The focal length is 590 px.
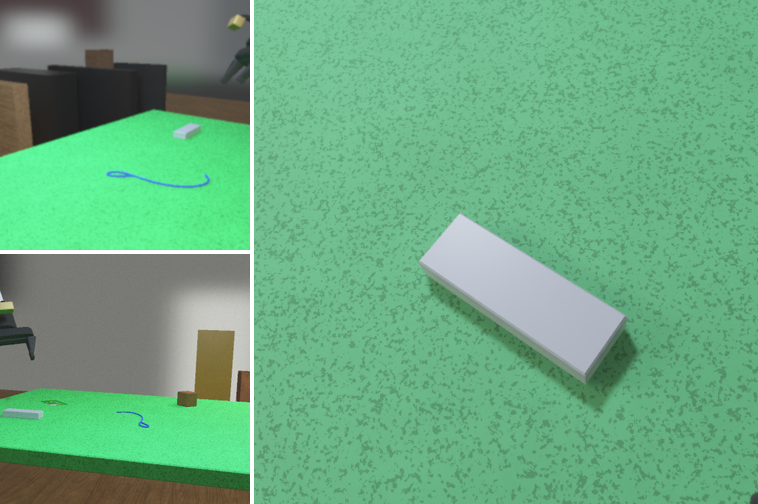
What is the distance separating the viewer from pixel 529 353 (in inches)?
10.64

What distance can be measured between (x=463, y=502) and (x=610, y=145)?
190 millimetres

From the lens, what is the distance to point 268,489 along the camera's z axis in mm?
258

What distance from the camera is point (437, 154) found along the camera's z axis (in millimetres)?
327

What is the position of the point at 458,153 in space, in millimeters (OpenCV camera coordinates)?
(-27, -54, 326)

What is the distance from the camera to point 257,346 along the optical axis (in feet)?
0.951

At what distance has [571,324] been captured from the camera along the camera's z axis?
10.10 inches

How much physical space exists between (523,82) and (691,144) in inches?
4.01

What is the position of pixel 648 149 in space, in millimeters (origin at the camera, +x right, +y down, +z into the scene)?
(75, -54, 310)

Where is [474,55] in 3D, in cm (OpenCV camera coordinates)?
(-1.9, -11.9, 35.6)

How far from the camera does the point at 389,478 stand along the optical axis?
0.254 metres

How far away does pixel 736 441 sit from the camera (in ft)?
0.797

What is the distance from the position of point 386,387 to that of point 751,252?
0.181 metres

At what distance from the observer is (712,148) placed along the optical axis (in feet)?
1.002

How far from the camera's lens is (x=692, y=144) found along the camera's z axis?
0.308 metres

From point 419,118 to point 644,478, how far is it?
0.224 meters
